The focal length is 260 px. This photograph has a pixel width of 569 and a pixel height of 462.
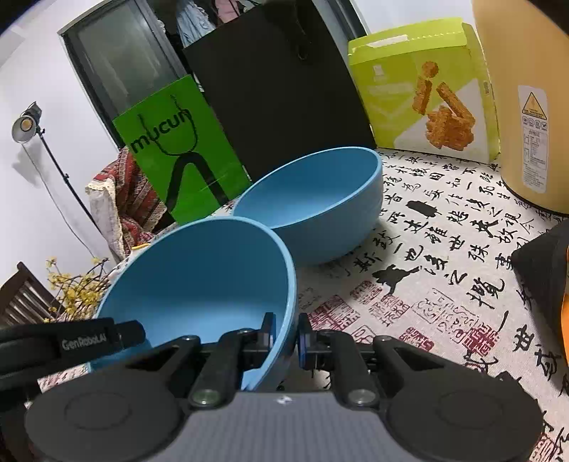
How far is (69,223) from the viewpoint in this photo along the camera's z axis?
1358 mm

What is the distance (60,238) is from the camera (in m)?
1.291

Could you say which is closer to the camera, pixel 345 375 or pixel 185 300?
pixel 345 375

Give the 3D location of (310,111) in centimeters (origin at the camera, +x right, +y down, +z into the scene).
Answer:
(4.5, -25.2, 41.1)

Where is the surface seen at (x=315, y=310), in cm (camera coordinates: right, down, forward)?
(2.5, 4.5, 21.4)

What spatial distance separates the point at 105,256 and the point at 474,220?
1.997m

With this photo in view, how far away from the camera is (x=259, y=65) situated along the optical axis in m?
0.368

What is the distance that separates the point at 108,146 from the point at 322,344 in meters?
2.029

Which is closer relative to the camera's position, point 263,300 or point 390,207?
point 263,300

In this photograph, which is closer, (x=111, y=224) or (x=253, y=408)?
(x=253, y=408)

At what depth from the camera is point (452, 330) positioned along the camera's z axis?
145mm

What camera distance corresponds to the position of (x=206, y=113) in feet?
1.439

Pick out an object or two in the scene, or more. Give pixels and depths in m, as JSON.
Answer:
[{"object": "snack box", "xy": [423, 89], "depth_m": 0.266}]

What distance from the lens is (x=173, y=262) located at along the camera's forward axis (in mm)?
188

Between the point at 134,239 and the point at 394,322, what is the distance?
3.175 feet

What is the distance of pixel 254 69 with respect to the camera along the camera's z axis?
37.5 cm

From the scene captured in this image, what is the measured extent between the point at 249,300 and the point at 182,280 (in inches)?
2.20

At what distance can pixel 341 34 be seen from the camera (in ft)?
5.847
